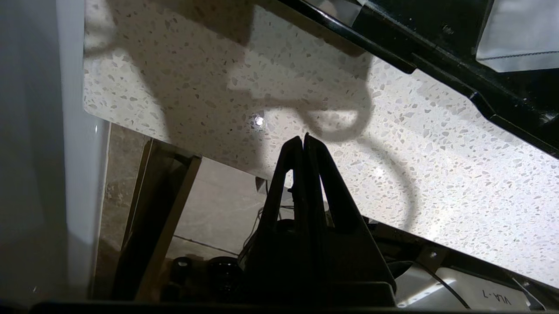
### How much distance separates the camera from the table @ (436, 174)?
Depth: 212 mm.

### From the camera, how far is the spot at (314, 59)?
Approximately 158 mm.

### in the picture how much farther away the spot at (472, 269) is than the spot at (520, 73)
Around 311 mm, I think.

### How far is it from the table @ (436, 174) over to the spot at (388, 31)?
I get 123 mm.

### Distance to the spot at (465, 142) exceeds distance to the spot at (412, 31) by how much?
By about 53 mm.

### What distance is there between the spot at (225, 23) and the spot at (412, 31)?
Roughly 94 mm.

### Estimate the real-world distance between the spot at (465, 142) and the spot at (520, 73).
54 mm

